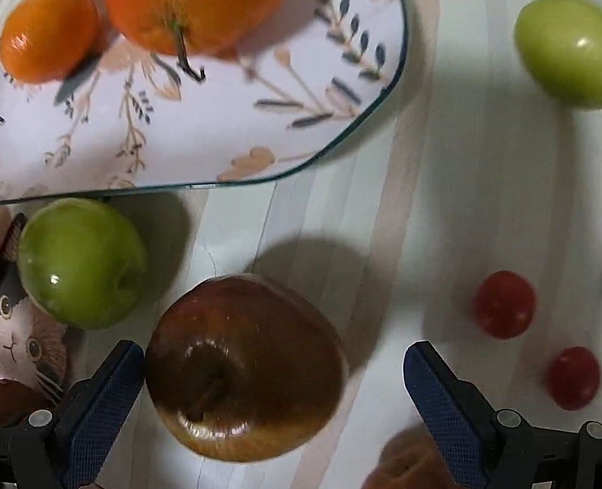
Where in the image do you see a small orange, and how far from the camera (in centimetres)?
(49,31), 11.6 cm

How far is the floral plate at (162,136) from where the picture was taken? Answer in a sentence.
It's about 14.3 cm away.

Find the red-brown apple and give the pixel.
(244,366)

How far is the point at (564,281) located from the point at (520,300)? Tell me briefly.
Roughly 4.2 cm in a straight line.

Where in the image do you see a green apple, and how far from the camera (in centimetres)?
(83,261), 10.9 cm

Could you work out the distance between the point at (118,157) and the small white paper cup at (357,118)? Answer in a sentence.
I don't see any small white paper cup in this image.

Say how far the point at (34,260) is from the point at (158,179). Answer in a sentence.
The distance is about 6.0 cm.

